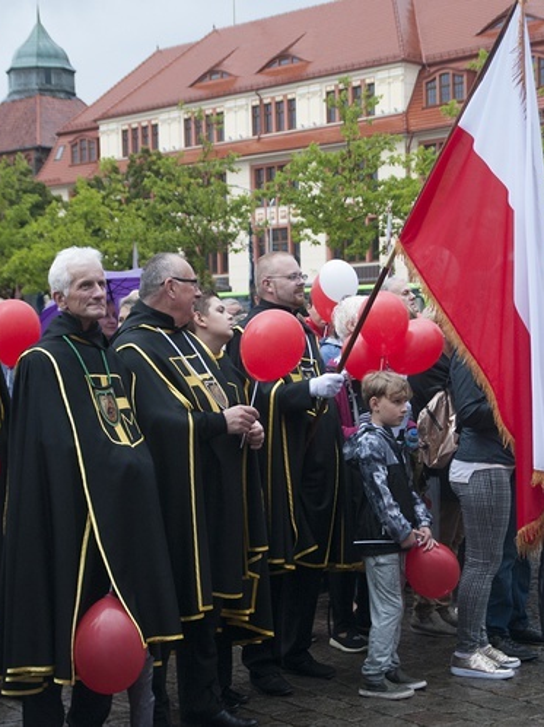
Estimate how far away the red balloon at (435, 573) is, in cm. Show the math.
Opposite edges: (434, 539), (434, 600)
Actual span ≈ 31.6 cm
Apparent span = 600 − 539 = 61 px
Focal length ≈ 1300 px
Depth = focal length × actual span ÷ apparent span = 1300 × 31.6 ÷ 61 = 673.4 cm
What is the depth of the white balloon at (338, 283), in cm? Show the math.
Opposite edges: (336, 259), (336, 303)
Actual span ≈ 29.2 cm
Apparent span = 303 − 259 = 44 px
Depth = focal length × actual span ÷ apparent span = 1300 × 29.2 ÷ 44 = 862.7 cm
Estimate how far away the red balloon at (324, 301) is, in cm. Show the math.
Opposite edges: (311, 287), (332, 322)
Actual span ≈ 27.9 cm
Apparent span = √((332 − 311)² + (322 − 287)²) = 41 px
Depth = focal length × actual span ÷ apparent span = 1300 × 27.9 ÷ 41 = 884.6 cm
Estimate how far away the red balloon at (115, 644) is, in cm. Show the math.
Opposite edges: (110, 593), (110, 695)
Actual span ≈ 40.0 cm
Apparent span = 695 − 593 = 102 px
Depth = focal length × actual span ÷ apparent span = 1300 × 40.0 ÷ 102 = 509.8 cm
